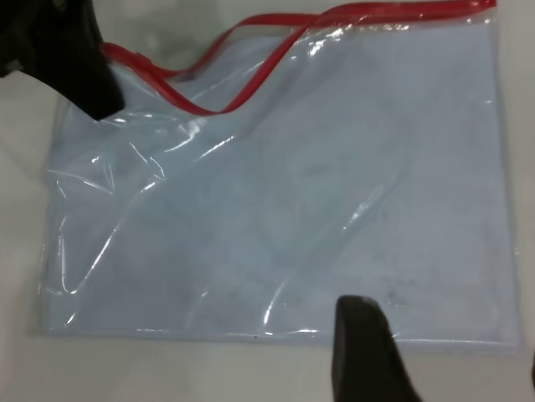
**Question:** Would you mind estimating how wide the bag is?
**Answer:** About 30.7 centimetres, judging by the image.

